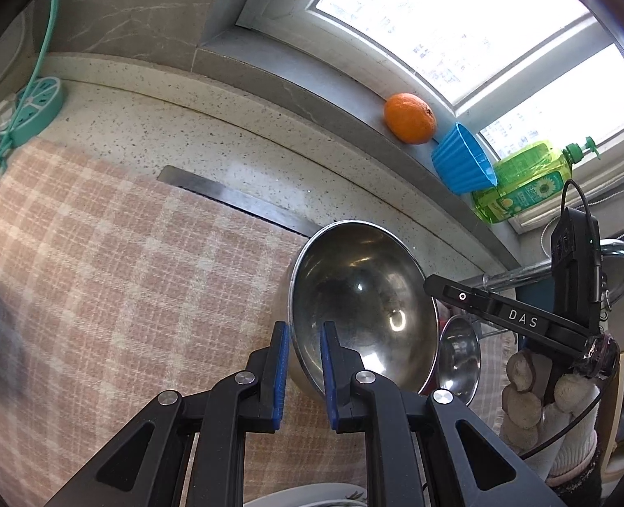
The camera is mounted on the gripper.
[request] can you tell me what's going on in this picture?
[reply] a gripper is reaching toward a shiny metal bowl on a checked cloth by a kitchen window, with an orange, a blue cup and a green bottle on the sill and another gripper held by a gloved hand on the right.
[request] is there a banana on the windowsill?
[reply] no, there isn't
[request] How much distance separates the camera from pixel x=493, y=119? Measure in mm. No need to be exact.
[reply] 312 mm
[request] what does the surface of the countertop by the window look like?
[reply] it's pale with small dark speckles all over.
